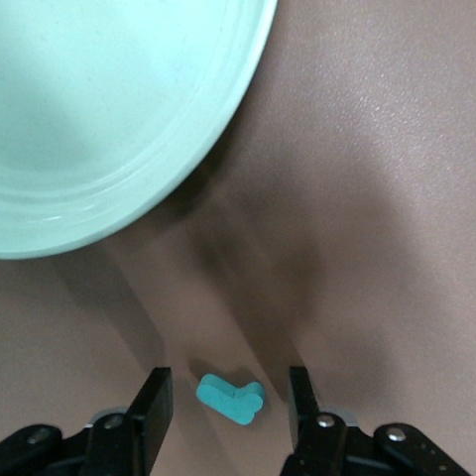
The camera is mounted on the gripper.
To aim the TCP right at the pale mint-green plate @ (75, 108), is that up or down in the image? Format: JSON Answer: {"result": "up"}
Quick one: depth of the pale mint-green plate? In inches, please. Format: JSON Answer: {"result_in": 5.5}
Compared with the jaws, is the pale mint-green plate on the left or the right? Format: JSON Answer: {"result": "left"}
